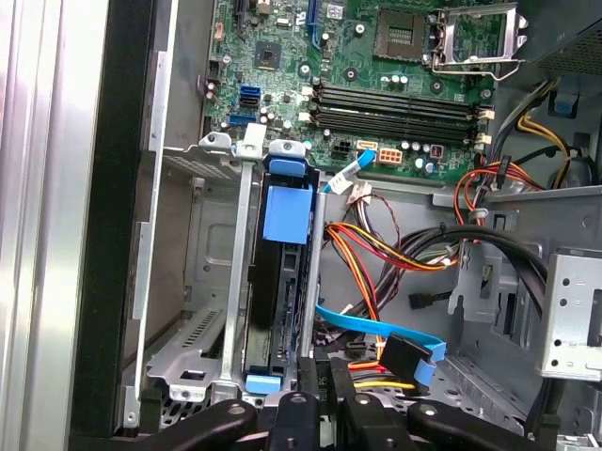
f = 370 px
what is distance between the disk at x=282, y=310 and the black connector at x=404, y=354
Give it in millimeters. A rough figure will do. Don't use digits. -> Sixty-seven millimetres
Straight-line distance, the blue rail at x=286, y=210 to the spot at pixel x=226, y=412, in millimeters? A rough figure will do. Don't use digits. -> Ninety-eight millimetres
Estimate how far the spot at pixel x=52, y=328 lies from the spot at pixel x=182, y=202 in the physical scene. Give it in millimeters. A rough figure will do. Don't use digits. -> One hundred seventy-five millimetres
